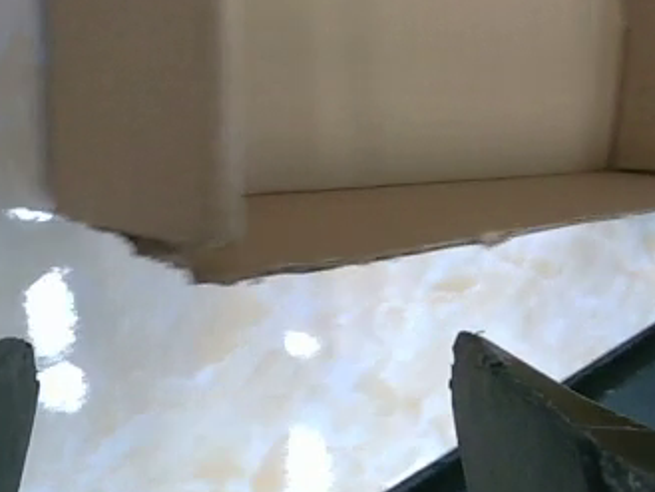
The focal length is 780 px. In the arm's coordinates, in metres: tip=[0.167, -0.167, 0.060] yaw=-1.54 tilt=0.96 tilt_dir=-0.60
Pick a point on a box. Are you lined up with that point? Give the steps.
Box: at (381, 16)
Spot straight below the gripper: (102, 310)
Error right in the picture ≈ 0.095 m
Error up in the picture ≈ 0.077 m
Picture right, in the arm's axes = (cos(yaw), sin(yaw)) = (cos(-1.54), sin(-1.54)) = (0.031, -1.000)
Picture up, in the arm's axes = (-sin(yaw), cos(yaw)) = (1.000, 0.031)
Move = error right * picture right + error up * picture up = 0.095 * (0.031, -1.000) + 0.077 * (1.000, 0.031) = (0.080, -0.093) m
New position = tip + move = (0.167, -0.167) + (0.080, -0.093) = (0.247, -0.260) m
Distance to move = sqrt(0.080^2 + (-0.093)^2) = 0.123 m
Lined up (within 0.02 m)? 0.123 >= 0.02, so no
